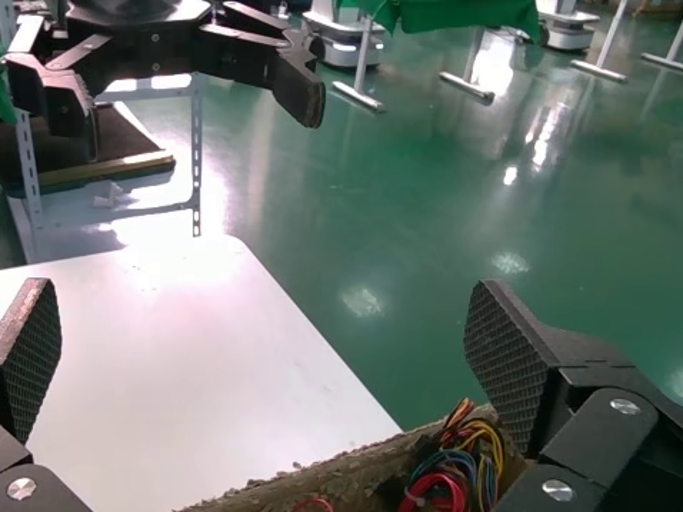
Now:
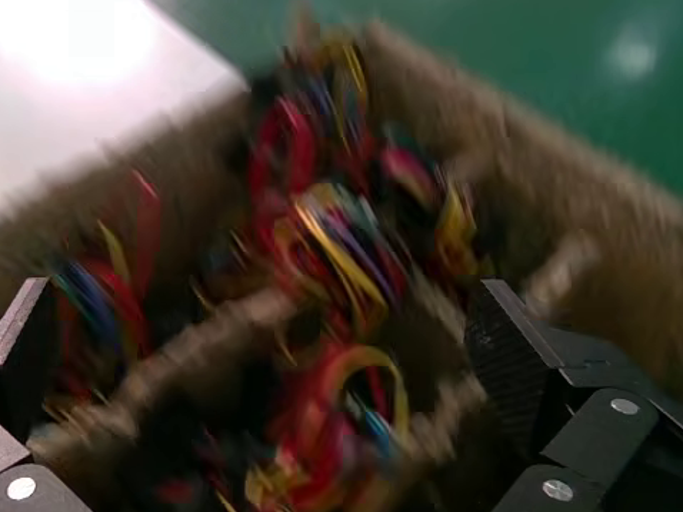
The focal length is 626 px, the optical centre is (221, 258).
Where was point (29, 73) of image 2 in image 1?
[174, 326]
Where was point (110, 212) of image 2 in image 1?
out of view
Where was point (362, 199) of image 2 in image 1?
out of view
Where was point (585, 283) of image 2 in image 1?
out of view
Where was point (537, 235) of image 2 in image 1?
out of view
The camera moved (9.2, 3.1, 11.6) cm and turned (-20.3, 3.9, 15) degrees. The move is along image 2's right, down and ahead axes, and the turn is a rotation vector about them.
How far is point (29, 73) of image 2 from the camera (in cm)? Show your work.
Same point in image 1: (174, 326)
Lens distortion: small
With the camera's turn undone = (174, 326) rotated by (20.3, -3.9, -15) degrees = (120, 119)
Parallax in x = 120 − 29 = 91 px
Pixels from centre = 120 − 221 = -101 px
Depth = (focal length × move right − pixels from centre × move ahead) ÷ parallax = (626 × 9.2 − (-101) × 11.6) ÷ 91 = (5759.2 − (-1171.6)) ÷ 91 = 6930.8 ÷ 91 = 76.2 cm
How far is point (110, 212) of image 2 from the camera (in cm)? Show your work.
Same point in image 1: out of view, so can't triangulate
Estimated depth ≈ 31.3 cm
